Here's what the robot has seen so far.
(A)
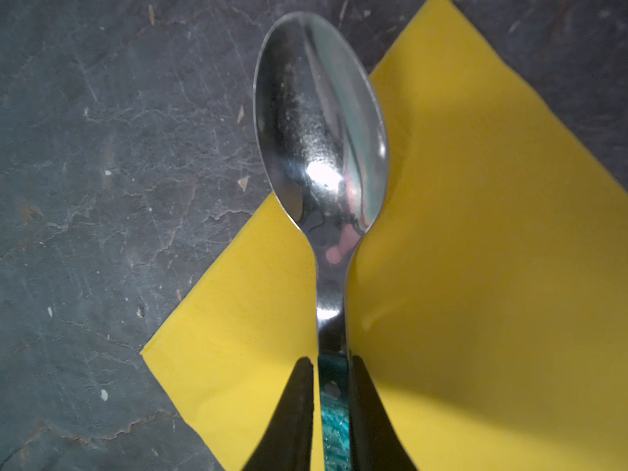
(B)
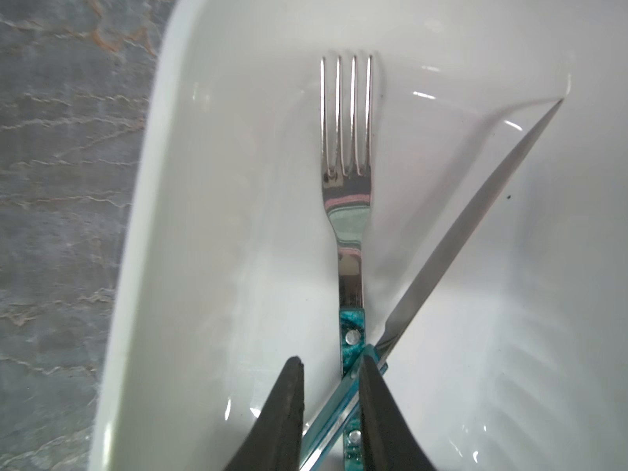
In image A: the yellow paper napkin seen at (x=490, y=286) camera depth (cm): 8.2
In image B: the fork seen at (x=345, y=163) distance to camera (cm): 12.0
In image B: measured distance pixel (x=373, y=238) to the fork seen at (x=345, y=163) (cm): 3.6
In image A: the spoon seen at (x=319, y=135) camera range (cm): 7.4
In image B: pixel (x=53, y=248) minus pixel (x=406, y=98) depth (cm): 2.5
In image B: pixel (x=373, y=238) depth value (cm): 12.5
